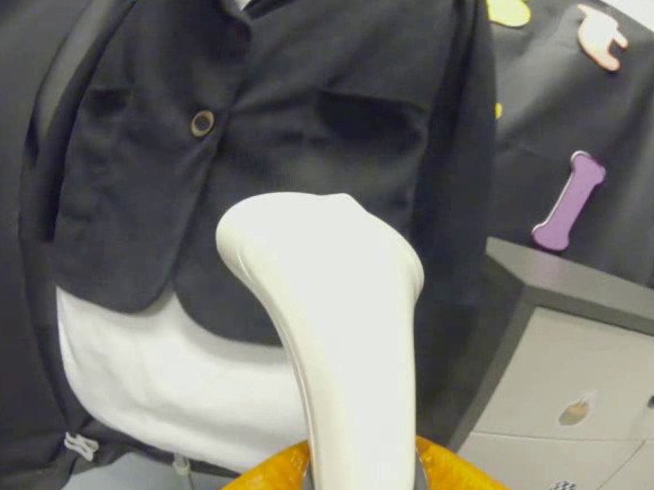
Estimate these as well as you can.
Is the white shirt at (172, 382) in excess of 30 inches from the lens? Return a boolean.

false

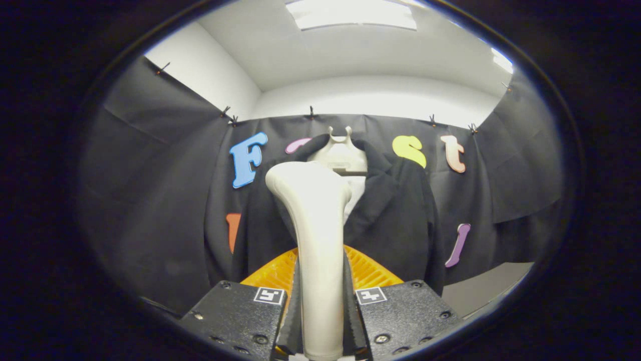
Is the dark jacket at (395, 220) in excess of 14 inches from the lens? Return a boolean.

false

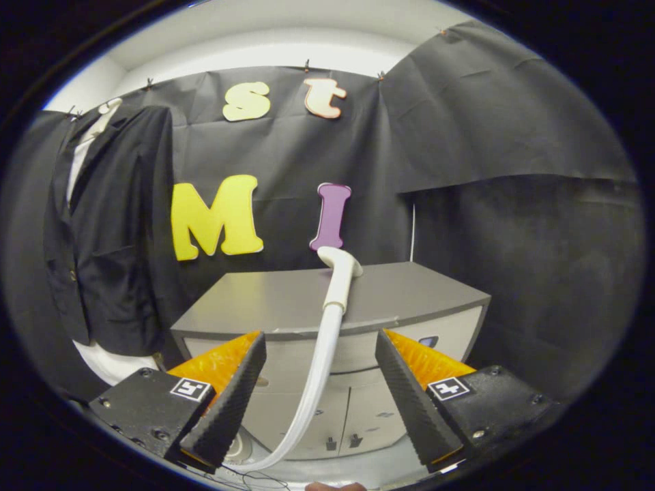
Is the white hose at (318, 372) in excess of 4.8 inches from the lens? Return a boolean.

true

